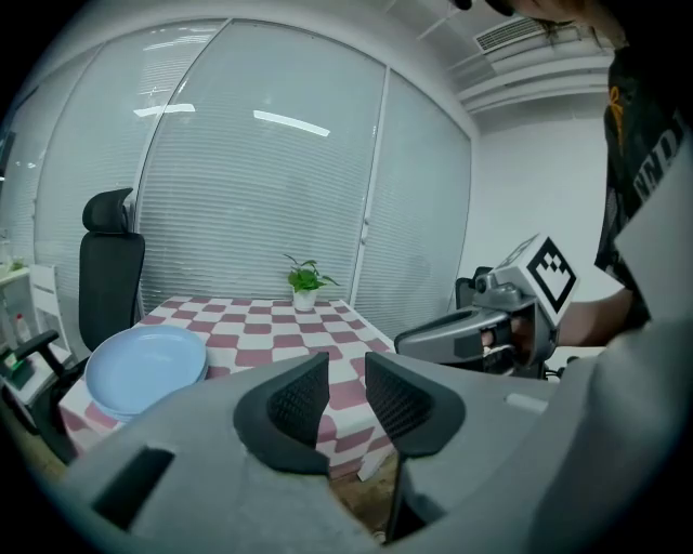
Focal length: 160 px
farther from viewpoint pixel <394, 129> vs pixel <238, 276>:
Pixel <394, 129>
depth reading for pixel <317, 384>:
0.095 m
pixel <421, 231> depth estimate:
1.059 m
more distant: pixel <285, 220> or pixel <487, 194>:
Pixel <487, 194>
